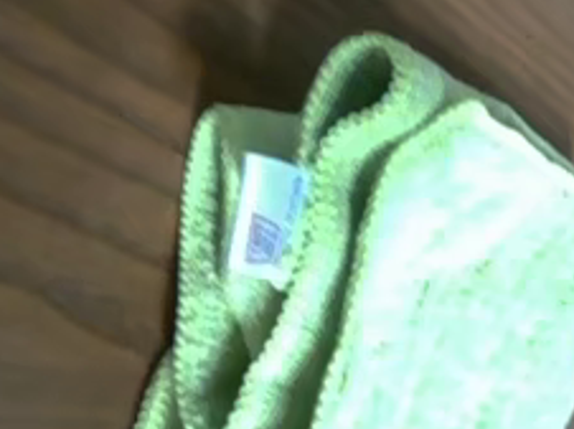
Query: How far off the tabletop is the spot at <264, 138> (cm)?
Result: It's 1.8 cm up.
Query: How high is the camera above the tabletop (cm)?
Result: It's 15.5 cm up.
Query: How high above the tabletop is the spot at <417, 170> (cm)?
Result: Its height is 4.1 cm.
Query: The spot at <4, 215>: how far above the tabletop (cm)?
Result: Its height is 0.0 cm.
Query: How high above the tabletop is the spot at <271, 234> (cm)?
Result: Its height is 4.4 cm.
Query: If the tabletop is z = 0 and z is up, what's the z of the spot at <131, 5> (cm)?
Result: Its height is 0.0 cm.
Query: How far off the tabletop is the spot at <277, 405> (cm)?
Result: It's 3.3 cm up.
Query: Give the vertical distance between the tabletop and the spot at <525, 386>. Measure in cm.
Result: Its height is 3.2 cm.
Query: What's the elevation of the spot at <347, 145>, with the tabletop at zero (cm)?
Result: Its height is 3.6 cm.
